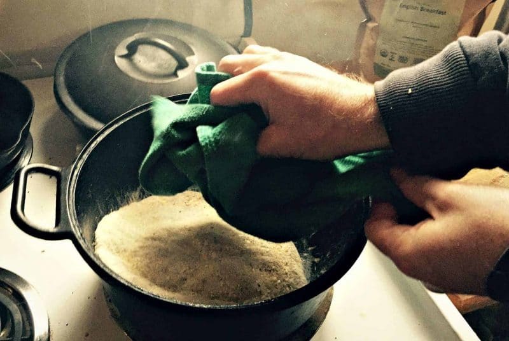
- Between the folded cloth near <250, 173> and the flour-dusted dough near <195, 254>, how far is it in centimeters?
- Around 13.7cm.
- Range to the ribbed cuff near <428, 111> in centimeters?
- Its depth is about 51.7cm.
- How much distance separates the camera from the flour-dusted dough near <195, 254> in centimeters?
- Roughly 65.1cm from the viewpoint.
